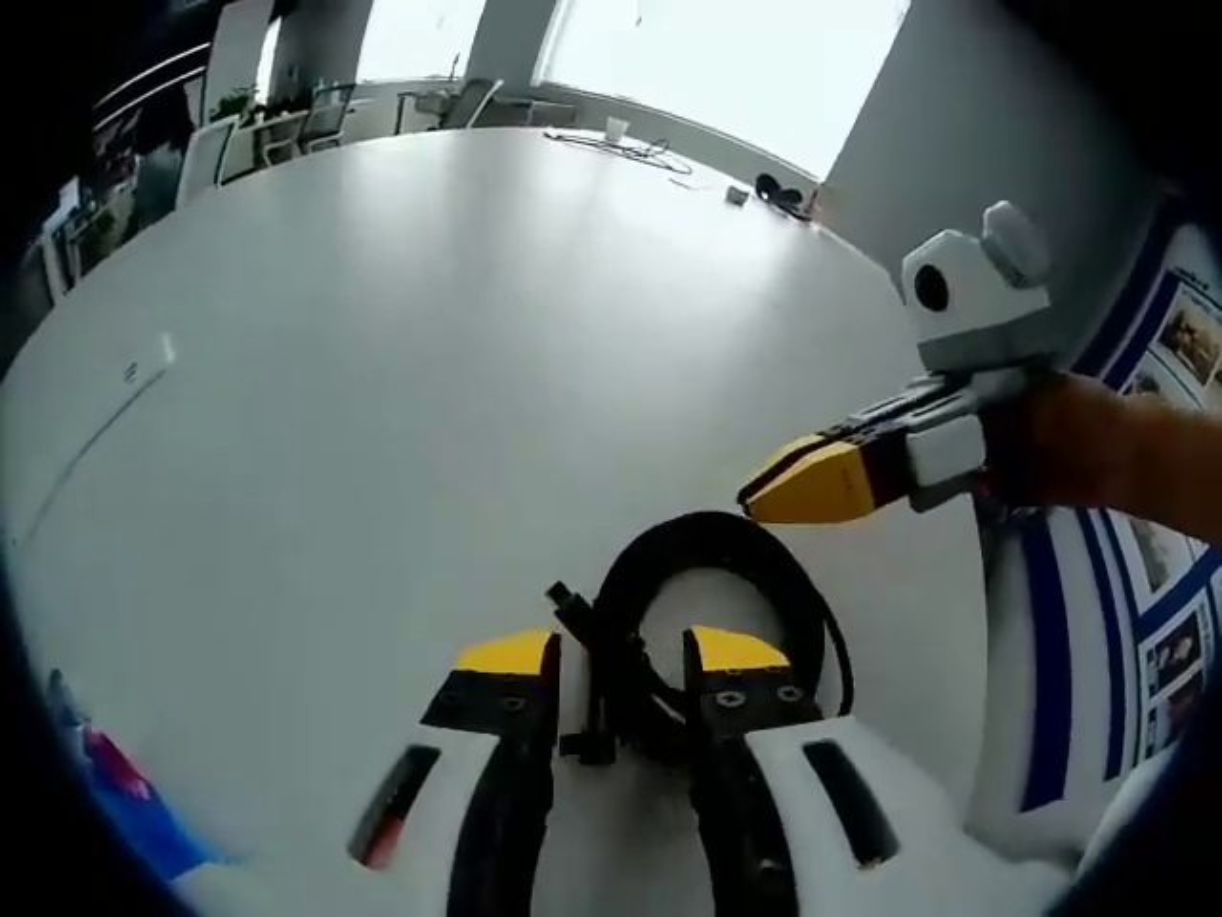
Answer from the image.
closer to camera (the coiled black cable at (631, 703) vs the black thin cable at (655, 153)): The coiled black cable.
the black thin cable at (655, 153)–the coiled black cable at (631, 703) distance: 1389 millimeters.
